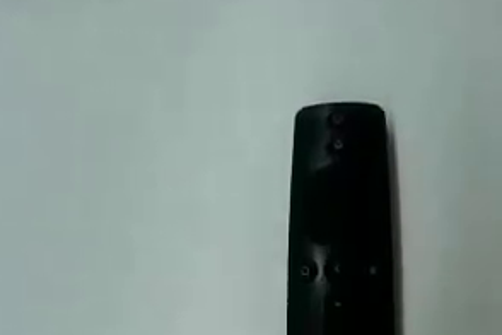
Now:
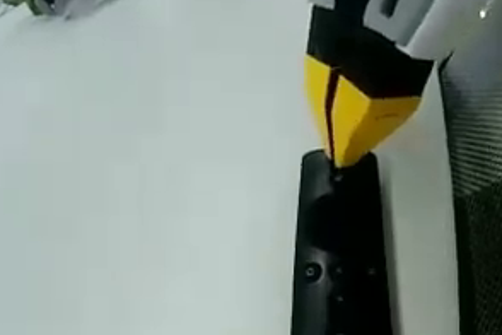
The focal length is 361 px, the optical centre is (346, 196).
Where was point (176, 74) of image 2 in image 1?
[376, 4]
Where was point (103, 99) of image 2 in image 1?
[265, 41]
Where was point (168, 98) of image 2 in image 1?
[390, 42]
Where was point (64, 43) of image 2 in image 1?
out of view
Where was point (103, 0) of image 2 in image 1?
out of view
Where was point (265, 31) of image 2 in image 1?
out of view
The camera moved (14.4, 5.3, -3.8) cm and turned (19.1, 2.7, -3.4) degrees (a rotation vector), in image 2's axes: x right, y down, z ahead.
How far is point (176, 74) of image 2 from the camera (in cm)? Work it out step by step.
In image 1: (376, 4)
Lens distortion: too large to triangulate
Depth ≈ 24.7 cm
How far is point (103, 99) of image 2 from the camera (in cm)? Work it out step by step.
In image 1: (265, 41)
Lens distortion: too large to triangulate
Depth ≈ 23.1 cm
